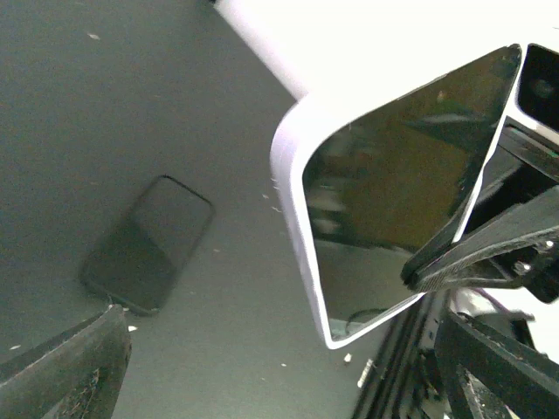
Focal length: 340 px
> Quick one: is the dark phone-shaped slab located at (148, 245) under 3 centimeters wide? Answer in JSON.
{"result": false}
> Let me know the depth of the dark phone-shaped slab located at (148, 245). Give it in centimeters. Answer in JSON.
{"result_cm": 34.0}
